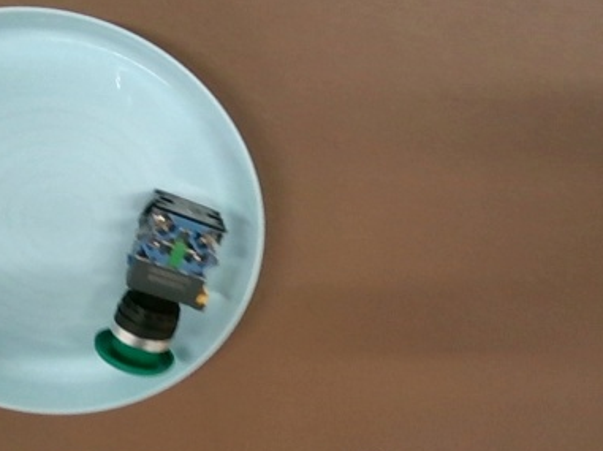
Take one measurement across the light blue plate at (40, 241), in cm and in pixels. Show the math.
Real size ≈ 18.5 cm
Edge pixels: (40, 10), (40, 412)
Size in the image = 412 - 10 = 402 px
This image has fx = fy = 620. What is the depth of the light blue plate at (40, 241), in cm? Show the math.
Distance from the camera = focal length · real size / size in the image = 620 · 18.5 / 402 = 28.5 cm
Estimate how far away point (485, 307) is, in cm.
32.8
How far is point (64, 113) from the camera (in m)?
0.27
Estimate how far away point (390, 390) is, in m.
0.34
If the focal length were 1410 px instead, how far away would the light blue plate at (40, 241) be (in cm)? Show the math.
Distance from the camera = focal length · real size / size in the image = 1410 · 18.5 / 402 = 64.9 cm
